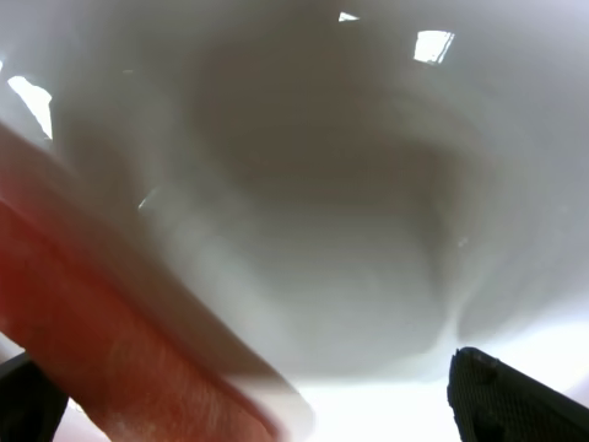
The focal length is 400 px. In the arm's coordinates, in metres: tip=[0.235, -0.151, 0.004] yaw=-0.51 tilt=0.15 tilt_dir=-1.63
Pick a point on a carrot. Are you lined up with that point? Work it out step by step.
Carrot: pixel (146, 394)
Where the gripper would land: (255, 335)
Offset right in the picture ≈ -0.024 m
Offset up in the picture ≈ 0.002 m
Picture right, in the arm's axes = (cos(yaw), sin(yaw)) = (cos(-0.51), sin(-0.51)) = (0.873, -0.488)
Picture up, in the arm's axes = (-sin(yaw), cos(yaw)) = (0.488, 0.873)
Move = offset right × picture right + offset up × picture up = -0.024 × (0.873, -0.488) + 0.002 × (0.488, 0.873) = (-0.020, 0.013) m
Goal = tip + move = (0.235, -0.151) + (-0.020, 0.013) = (0.215, -0.138) m
Length of the move = √((-0.020)² + 0.013²) = 0.024 m
Lined up (within 0.02 m)? 0.024 ≥ 0.02, so no
